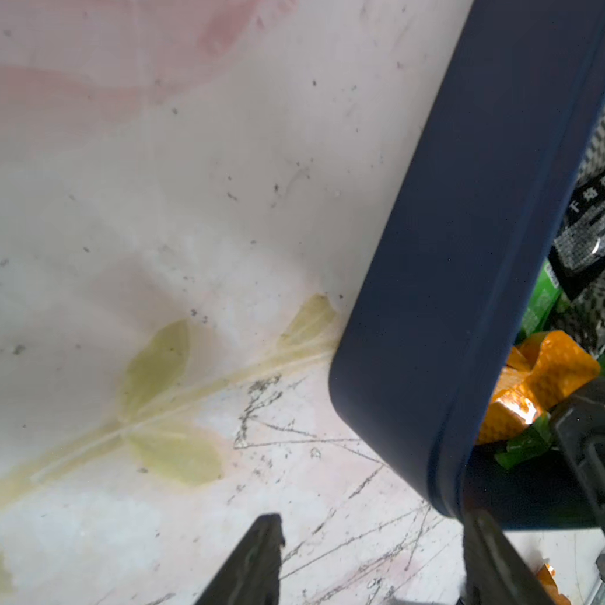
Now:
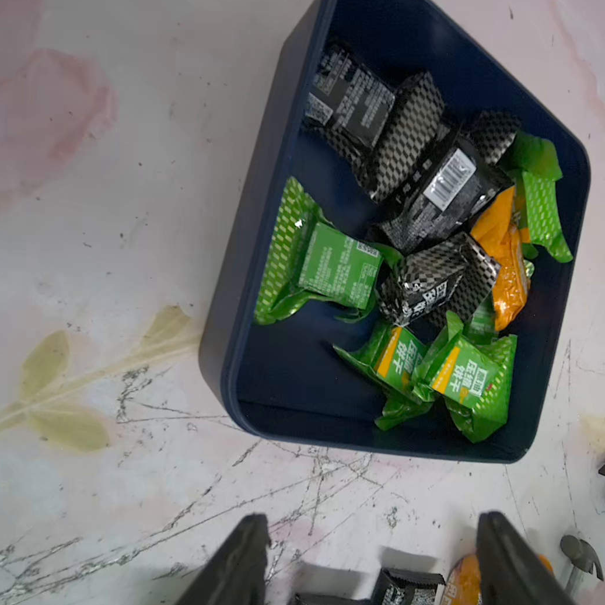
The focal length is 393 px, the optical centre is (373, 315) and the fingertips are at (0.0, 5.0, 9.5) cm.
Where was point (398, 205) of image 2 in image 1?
[574, 214]
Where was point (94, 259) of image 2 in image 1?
[237, 218]
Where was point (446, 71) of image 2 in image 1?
out of view
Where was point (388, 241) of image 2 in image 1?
[558, 259]
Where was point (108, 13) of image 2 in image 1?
out of view
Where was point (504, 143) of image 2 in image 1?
out of view
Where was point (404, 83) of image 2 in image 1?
out of view
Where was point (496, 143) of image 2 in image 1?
out of view
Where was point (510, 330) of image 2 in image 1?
out of view
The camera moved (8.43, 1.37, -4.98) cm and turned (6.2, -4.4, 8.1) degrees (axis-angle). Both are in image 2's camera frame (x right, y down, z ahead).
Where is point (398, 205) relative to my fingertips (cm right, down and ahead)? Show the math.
Match in image 1: (574, 214)
Lens distortion: small
Without the rotation = (574, 214) rotated by (-6.2, 4.4, -8.1) degrees = (594, 225)
Disparity in x = 594 - 398 = 196 px
Pixels from centre = 594 - 373 = 221 px
Depth = (focal length · move right - pixels from centre · move ahead) / disparity = (393 · 8.43 - 221 · (-4.98)) / 196 = (3312.99 - (-1100.58)) / 196 = 4413.57 / 196 = 22.5 cm
Right of the camera ≈ 1.5 cm
Down from the camera ≈ -5.9 cm
From the fingertips = (right, down, depth) - fingertips = (1.5, -5.9, 22.5) - (0.0, 5.0, 9.5) = (1.5, -10.9, 13.0) cm
Is that point where the fingertips would close? no
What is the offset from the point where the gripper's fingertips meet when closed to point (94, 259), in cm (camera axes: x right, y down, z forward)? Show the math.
Match in image 1: (237, 218)
Lens distortion: small
Without the rotation = (237, 218) rotated by (-6.2, 4.4, -8.1) degrees = (263, 281)
Disparity in x = 263 - 94 = 169 px
Pixels from centre = 263 - 373 = -110 px
Depth = (focal length · move right - pixels from centre · move ahead) / disparity = (393 · 8.43 - (-110) · (-4.98)) / 169 = (3312.99 - 547.8) / 169 = 2765.19 / 169 = 16.4 cm
Right of the camera = (x - centre x) · depth / focal length = (94 - 373) · 16.4 / 393 = -11.6 cm
Down from the camera = (y - centre y) · depth / focal length = (259 - 315) · 16.4 / 393 = -2.3 cm
From the fingertips = (right, down, depth) - fingertips = (-11.6, -2.3, 16.4) - (0.0, 5.0, 9.5) = (-11.6, -7.3, 6.9) cm
Is that point where the fingertips would close? no
